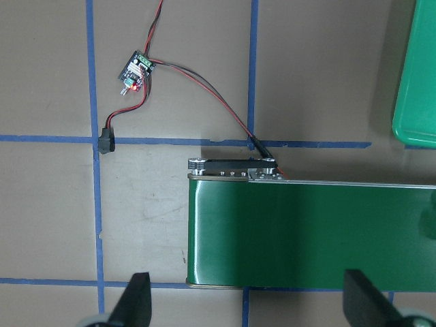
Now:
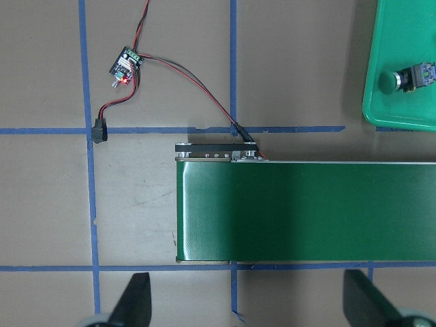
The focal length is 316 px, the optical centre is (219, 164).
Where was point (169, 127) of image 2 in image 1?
[181, 138]
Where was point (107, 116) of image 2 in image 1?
[115, 125]
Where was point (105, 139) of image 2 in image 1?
[112, 149]
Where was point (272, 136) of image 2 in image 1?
[292, 151]
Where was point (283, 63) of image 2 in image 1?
[306, 72]
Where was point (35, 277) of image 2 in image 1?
[38, 290]
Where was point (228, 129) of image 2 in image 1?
[244, 143]
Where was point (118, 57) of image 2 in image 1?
[128, 62]
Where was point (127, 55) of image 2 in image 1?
[138, 60]
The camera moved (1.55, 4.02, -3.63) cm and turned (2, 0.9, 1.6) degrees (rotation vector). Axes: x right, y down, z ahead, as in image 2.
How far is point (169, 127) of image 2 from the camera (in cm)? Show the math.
In image 1: (181, 138)
Lens distortion: small
Without the rotation = (181, 138) rotated by (-2, -0.9, -1.6) degrees = (175, 150)
Disparity in y = 150 - 127 = 23 px
Pixels from centre = 150 - 164 = -14 px
Depth = (focal length * move down - pixels from centre * move ahead) / disparity = (316 * 4.02 - (-14) * (-3.63)) / 23 = (1270.32 - 50.82) / 23 = 1219.5 / 23 = 53.0 cm
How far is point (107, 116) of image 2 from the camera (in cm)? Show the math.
In image 1: (115, 125)
Lens distortion: small
Without the rotation = (115, 125) rotated by (-2, -0.9, -1.6) degrees = (109, 139)
Disparity in y = 139 - 116 = 23 px
Pixels from centre = 139 - 164 = -25 px
Depth = (focal length * move down - pixels from centre * move ahead) / disparity = (316 * 4.02 - (-25) * (-3.63)) / 23 = (1270.32 - 90.75) / 23 = 1179.57 / 23 = 51.3 cm
